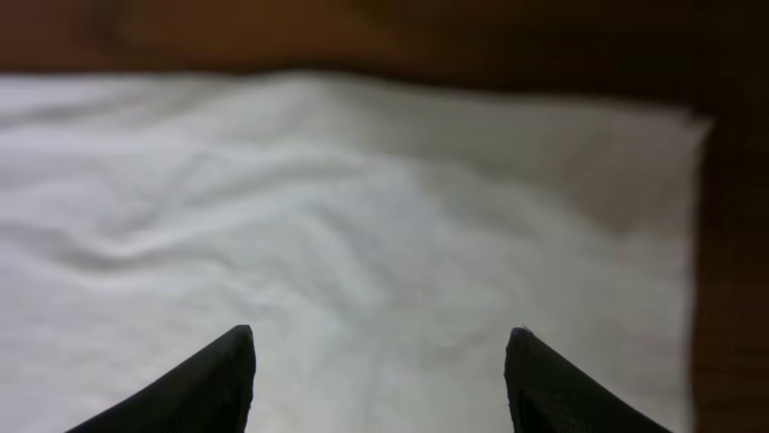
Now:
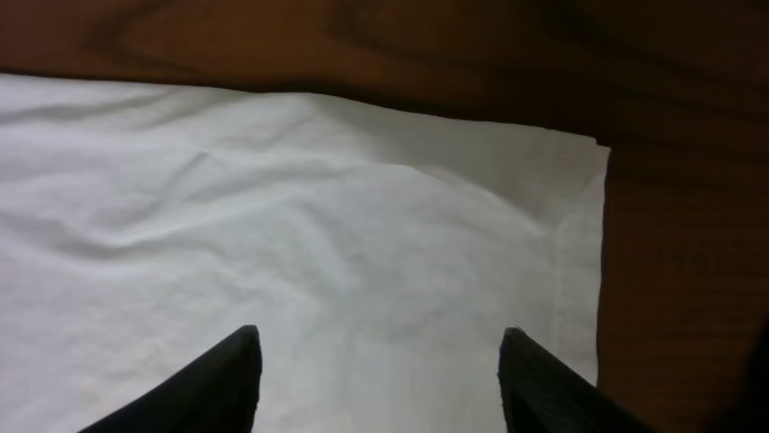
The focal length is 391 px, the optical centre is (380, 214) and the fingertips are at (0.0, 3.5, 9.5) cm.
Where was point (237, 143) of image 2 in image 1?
[238, 140]
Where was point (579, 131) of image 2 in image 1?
[668, 96]
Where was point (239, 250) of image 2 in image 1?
[247, 260]
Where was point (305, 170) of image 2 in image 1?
[317, 167]
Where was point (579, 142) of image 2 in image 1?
[661, 125]
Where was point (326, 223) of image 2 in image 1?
[343, 228]
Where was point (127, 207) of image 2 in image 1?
[127, 214]
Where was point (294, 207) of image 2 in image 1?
[306, 211]
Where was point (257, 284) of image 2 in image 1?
[268, 298]
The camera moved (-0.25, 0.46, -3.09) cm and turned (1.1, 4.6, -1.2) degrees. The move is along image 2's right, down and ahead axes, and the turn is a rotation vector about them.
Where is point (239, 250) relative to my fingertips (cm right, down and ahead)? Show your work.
In image 1: (247, 260)
Lens distortion: small
Corrected for the turn = (247, 260) rotated by (-1.1, -4.6, 1.2) degrees = (209, 266)
Parallax in x = 209 - 239 = -30 px
Pixels from centre = 209 - 380 = -171 px
Depth = (focal length × move right - pixels from centre × move ahead) / parallax = (391 × (-0.25) - (-171) × (-3.09)) / (-30) = (-97.75 - 528.39) / (-30) = -626.14 / (-30) = 20.9 cm
Right of the camera = (x - centre x) × depth / focal length = (239 - 380) × 20.9 / 391 = -7.5 cm
Down from the camera = (y - centre y) × depth / focal length = (250 - 214) × 20.9 / 391 = 1.9 cm
Offset = (right, down, depth) - fingertips = (-7.5, 1.9, 20.9) - (0.0, 3.5, 9.5) = (-7.5, -1.6, 11.4) cm
Between the fingers? no
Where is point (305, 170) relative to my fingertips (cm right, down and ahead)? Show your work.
In image 1: (317, 167)
Lens distortion: small
Corrected for the turn = (317, 167) rotated by (-1.1, -4.6, 1.2) degrees = (285, 172)
Parallax in x = 285 - 305 = -20 px
Pixels from centre = 285 - 380 = -95 px
Depth = (focal length × move right - pixels from centre × move ahead) / parallax = (391 × (-0.25) - (-95) × (-3.09)) / (-20) = (-97.75 - 293.55) / (-20) = -391.3 / (-20) = 19.6 cm
Right of the camera = (x - centre x) × depth / focal length = (305 - 380) × 19.6 / 391 = -3.8 cm
Down from the camera = (y - centre y) × depth / focal length = (170 - 214) × 19.6 / 391 = -2.2 cm
Offset = (right, down, depth) - fingertips = (-3.8, -2.2, 19.6) - (0.0, 3.5, 9.5) = (-3.8, -5.7, 10.1) cm
Between the fingers? no
